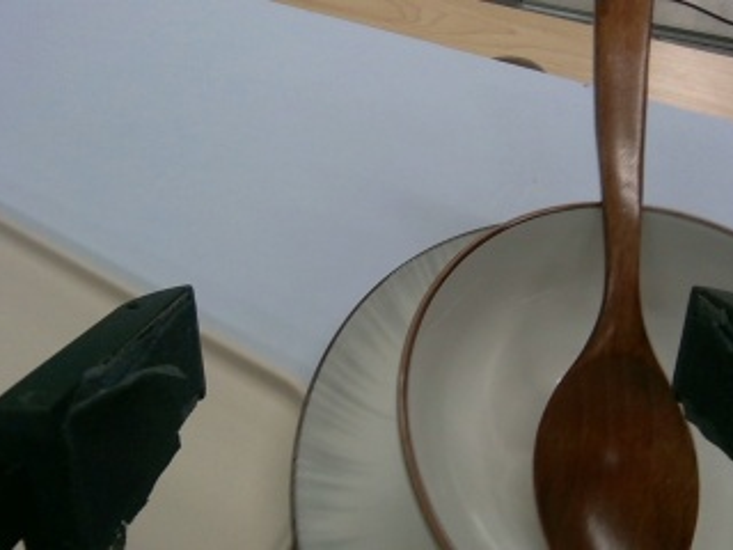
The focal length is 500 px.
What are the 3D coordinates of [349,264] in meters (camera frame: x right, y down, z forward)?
(-0.007, -0.005, 0.229)

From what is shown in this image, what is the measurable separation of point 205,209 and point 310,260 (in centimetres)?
6.7

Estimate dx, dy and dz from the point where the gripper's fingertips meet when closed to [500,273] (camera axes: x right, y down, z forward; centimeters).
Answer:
(2.4, -0.7, 3.1)

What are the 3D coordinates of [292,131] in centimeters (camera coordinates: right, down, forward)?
(-4.2, -8.2, 28.6)

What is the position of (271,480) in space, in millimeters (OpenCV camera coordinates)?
(-33, 72, 177)

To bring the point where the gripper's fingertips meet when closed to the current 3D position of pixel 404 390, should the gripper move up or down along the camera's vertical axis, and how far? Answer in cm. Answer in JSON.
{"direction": "down", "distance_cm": 2.0}

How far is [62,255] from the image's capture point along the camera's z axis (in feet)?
0.778

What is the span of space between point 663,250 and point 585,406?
0.166ft

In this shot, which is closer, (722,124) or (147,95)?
(722,124)

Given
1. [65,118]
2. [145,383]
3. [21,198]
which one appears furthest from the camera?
[65,118]

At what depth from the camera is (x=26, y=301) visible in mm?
232

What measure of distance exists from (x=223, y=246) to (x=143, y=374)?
175mm

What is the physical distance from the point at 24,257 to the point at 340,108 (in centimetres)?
18.0

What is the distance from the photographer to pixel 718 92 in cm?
29.3

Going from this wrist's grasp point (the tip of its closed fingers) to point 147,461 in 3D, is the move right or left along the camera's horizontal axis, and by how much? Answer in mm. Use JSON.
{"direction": "left", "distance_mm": 47}

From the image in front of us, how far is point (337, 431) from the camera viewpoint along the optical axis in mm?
163

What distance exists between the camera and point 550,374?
0.158 meters

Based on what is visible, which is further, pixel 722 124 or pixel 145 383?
pixel 722 124

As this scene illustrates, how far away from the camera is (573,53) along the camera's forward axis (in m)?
0.333

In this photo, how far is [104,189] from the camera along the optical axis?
27.4cm

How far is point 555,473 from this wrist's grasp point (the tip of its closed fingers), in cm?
5.8

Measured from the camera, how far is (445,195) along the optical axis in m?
0.247

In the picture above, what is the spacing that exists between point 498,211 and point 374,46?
159 mm

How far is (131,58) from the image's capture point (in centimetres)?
34.4

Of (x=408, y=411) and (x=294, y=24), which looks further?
(x=294, y=24)

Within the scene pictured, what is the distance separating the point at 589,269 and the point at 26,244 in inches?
9.96

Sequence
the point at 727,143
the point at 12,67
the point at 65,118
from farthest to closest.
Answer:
the point at 12,67, the point at 65,118, the point at 727,143
